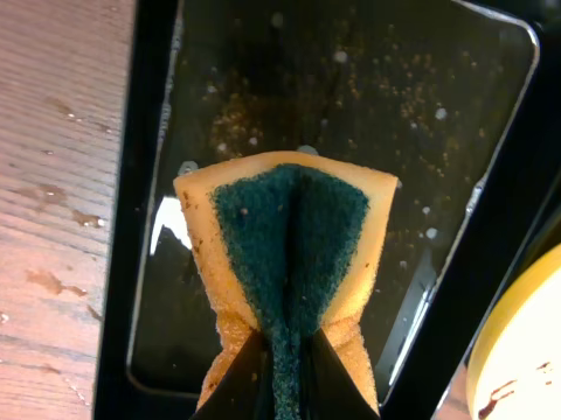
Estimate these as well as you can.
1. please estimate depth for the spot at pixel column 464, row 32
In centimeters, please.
18.0 centimeters, roughly.
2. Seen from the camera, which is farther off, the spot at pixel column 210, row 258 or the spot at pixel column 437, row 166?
It would be the spot at pixel column 437, row 166.
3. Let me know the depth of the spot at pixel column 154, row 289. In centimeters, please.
Depth: 21.8 centimeters.
